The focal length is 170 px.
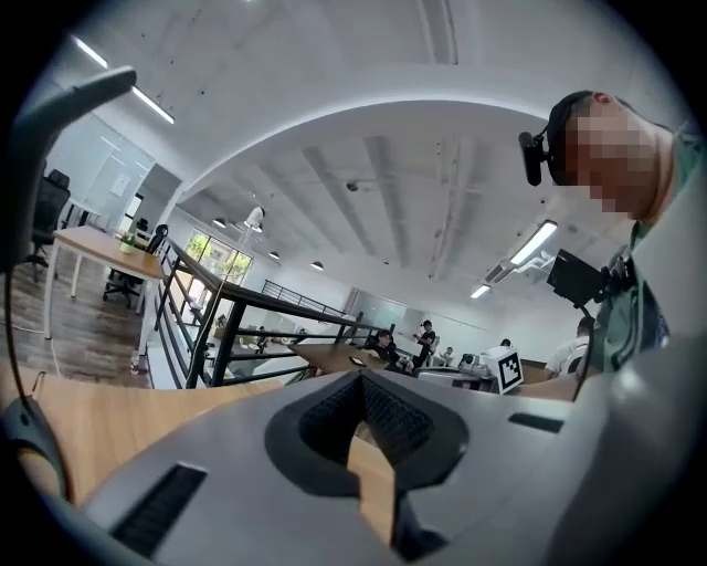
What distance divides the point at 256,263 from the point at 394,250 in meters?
6.940

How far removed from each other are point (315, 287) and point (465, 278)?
19.418 feet

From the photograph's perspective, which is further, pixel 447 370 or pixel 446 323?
pixel 446 323

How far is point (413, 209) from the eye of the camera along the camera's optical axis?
3.399m

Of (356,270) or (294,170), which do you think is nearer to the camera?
(294,170)

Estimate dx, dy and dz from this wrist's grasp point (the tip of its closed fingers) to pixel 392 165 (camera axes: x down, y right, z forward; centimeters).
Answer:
(-219.2, 61.3, 239.7)

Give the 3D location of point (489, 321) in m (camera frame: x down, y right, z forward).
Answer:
(1.187, 4.644, 4.886)

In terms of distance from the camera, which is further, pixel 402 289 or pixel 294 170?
pixel 402 289

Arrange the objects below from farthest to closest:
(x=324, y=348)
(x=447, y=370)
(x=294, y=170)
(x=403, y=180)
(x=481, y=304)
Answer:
(x=481, y=304) → (x=294, y=170) → (x=403, y=180) → (x=324, y=348) → (x=447, y=370)

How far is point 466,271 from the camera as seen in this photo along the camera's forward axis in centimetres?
454.6

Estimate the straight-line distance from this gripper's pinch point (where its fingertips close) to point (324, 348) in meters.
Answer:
1.450

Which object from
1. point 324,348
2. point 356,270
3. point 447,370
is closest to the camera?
point 447,370

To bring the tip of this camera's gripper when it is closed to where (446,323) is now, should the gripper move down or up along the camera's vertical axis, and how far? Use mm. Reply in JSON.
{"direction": "down", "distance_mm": 1253}

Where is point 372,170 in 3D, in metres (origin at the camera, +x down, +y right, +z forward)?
(-2.108, 0.282, 2.649)

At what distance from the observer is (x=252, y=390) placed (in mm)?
447

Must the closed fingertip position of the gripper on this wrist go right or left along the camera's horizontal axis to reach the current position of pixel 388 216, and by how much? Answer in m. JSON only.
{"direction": "right", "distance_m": 0.728}

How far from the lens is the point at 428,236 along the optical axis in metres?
4.082

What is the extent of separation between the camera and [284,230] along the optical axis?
7.163 meters

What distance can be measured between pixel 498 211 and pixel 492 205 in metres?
0.189

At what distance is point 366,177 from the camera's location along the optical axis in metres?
3.056

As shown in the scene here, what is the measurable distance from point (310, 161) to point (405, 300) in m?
5.419

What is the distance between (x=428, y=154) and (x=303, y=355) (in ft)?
9.937

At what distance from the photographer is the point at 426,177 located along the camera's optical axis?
245.0cm

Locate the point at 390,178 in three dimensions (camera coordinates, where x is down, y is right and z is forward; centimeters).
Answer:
(-207.8, 63.5, 282.2)

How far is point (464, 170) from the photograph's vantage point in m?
1.807

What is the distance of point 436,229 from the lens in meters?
3.404

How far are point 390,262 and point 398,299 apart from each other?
5.104 feet
